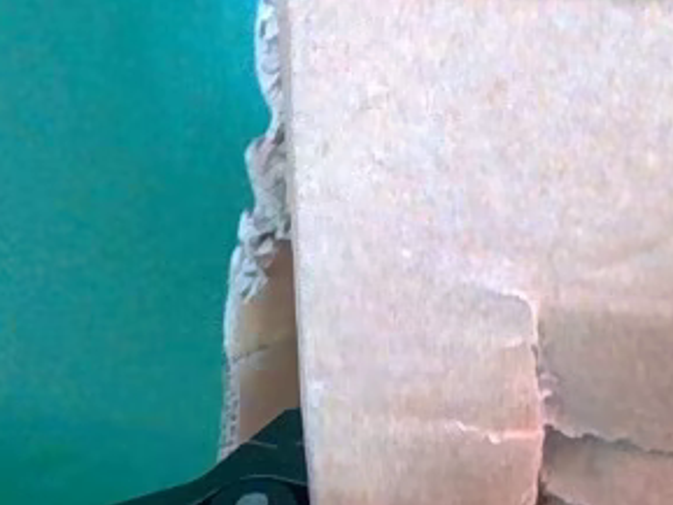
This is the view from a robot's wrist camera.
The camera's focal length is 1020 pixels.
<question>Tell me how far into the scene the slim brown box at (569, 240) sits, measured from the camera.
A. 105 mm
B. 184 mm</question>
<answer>A</answer>
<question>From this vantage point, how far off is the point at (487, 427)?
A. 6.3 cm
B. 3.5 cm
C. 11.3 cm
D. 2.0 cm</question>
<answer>C</answer>
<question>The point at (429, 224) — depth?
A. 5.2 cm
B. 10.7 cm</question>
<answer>B</answer>
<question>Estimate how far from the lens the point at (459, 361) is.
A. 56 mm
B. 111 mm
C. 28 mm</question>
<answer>B</answer>
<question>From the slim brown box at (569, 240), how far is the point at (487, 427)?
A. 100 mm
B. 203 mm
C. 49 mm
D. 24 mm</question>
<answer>D</answer>
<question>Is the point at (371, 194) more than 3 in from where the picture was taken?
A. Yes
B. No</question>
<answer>A</answer>
